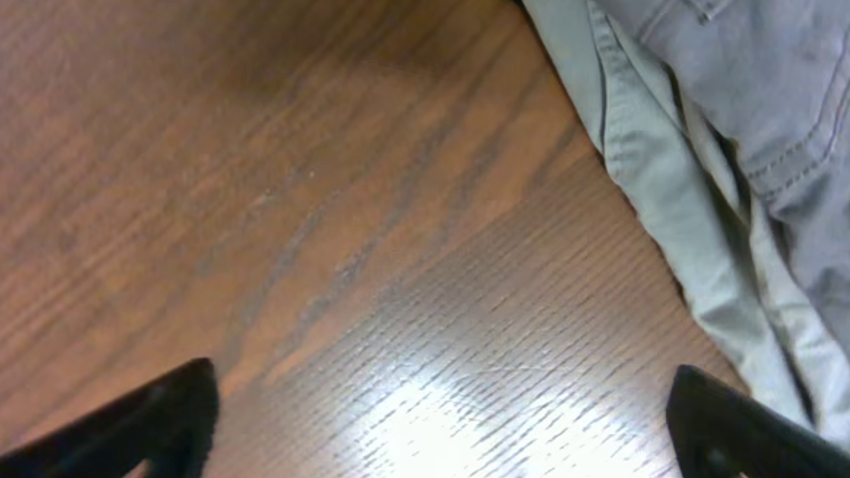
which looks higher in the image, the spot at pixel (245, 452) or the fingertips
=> the fingertips
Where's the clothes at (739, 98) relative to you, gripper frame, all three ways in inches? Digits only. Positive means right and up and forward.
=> (3.4, 1.9, 2.7)
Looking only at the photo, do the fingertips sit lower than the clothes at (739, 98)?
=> yes
